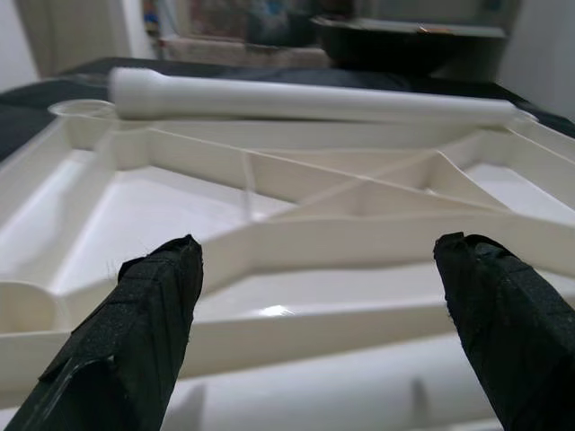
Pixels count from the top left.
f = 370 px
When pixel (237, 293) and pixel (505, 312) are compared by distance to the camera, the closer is pixel (505, 312).
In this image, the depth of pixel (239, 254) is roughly 19.9 cm.
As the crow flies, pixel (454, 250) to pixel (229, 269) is 13.0 cm.
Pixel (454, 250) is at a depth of 9.5 cm.
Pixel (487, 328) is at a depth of 7.8 cm.
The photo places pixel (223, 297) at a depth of 18.9 cm.
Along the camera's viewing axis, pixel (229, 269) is 19.8 cm out.
